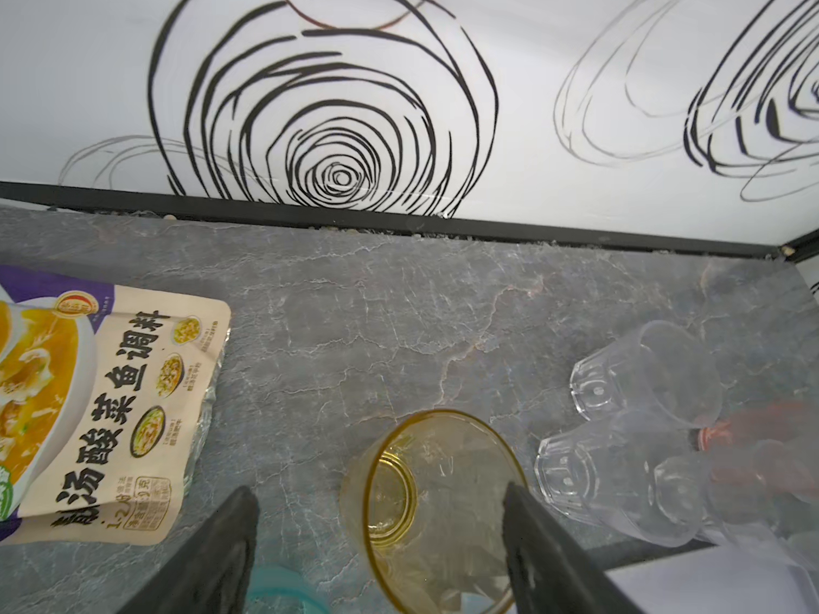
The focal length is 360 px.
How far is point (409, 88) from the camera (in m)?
0.31
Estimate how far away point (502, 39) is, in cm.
27.9
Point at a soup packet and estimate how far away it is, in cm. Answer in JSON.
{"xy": [39, 382], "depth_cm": 23.9}
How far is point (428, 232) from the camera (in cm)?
41.8
